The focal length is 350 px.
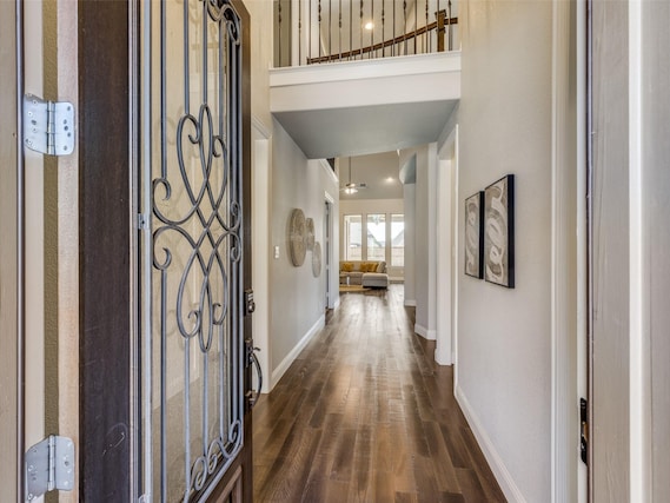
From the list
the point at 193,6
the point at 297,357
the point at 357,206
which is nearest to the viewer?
the point at 193,6

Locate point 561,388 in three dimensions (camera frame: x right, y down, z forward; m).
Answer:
(0.86, 0.52, 1.39)

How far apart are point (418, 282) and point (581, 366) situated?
14.7 feet

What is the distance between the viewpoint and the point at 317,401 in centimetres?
295

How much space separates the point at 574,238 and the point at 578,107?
2.66 ft

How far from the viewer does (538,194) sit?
1.56 metres

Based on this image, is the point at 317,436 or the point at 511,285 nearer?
the point at 511,285

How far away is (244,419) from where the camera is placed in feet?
4.29

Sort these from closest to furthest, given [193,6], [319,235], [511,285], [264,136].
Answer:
[193,6]
[511,285]
[264,136]
[319,235]

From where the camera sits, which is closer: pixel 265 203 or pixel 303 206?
pixel 265 203

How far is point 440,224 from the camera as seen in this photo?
381cm

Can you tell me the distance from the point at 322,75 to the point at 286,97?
362 mm

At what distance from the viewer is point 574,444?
134cm

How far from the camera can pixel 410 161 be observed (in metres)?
5.83

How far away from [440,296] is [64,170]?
12.1 feet

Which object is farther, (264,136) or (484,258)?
(264,136)

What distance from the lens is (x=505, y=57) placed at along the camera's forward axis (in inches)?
74.4

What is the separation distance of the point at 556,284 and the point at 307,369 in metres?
2.78

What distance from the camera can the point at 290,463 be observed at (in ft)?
6.93

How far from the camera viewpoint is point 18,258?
1.82 ft

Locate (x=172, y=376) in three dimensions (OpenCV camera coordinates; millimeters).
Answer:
(-500, 383, 1061)

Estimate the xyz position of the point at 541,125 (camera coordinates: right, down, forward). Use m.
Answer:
(0.87, -0.53, 1.53)

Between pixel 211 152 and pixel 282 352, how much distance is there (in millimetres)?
2725
